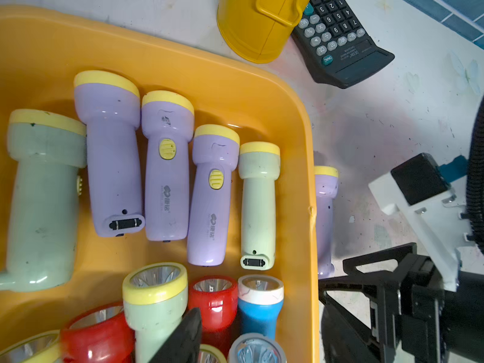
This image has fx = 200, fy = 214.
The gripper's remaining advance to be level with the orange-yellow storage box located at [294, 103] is 14 centimetres.
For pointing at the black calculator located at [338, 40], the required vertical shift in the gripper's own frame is up.
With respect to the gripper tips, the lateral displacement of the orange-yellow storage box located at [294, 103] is 3 centimetres to the right.
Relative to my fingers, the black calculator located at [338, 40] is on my right.
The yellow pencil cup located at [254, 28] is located 24 centimetres from the end effector's fingertips.
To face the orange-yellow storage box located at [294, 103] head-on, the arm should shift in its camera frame up.
